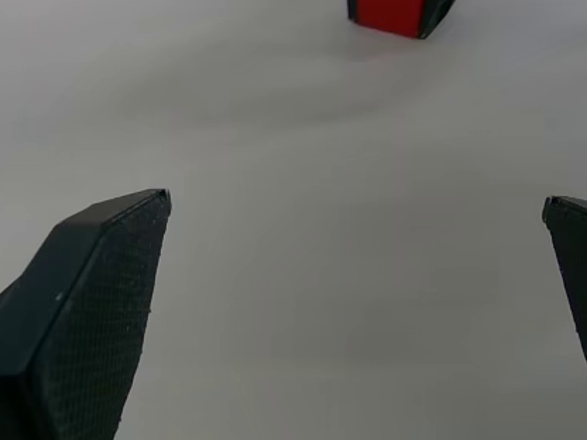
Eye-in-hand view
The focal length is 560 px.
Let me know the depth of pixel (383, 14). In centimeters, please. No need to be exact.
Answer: 26 centimeters
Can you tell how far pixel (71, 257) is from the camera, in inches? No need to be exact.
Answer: 3 inches
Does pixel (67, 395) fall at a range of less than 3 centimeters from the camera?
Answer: no
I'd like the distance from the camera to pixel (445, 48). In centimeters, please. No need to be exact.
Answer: 26 centimeters
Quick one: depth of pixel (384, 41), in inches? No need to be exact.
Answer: 11 inches
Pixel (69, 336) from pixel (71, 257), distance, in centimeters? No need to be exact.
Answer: 1 centimeter
